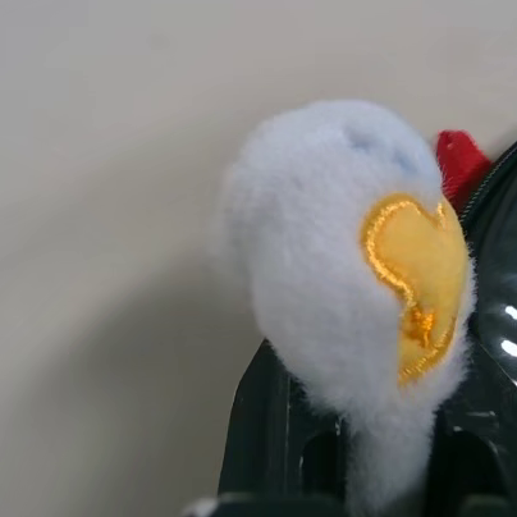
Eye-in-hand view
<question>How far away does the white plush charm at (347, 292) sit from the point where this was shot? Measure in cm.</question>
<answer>5.8 centimeters</answer>
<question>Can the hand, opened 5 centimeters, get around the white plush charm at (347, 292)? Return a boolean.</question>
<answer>True</answer>
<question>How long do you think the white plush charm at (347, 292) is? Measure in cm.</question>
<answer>4.9 centimeters</answer>
